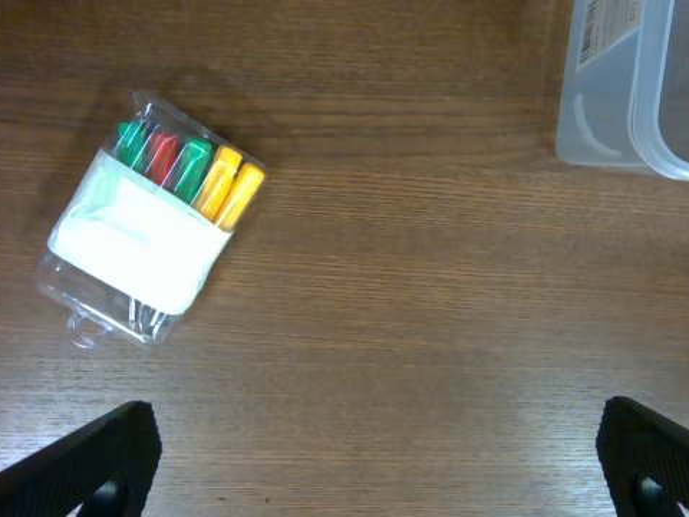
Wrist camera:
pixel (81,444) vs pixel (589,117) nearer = pixel (81,444)
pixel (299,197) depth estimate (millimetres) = 247
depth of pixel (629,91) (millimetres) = 154
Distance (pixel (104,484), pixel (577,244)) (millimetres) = 237
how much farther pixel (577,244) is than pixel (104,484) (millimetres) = 161
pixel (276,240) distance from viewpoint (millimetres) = 251
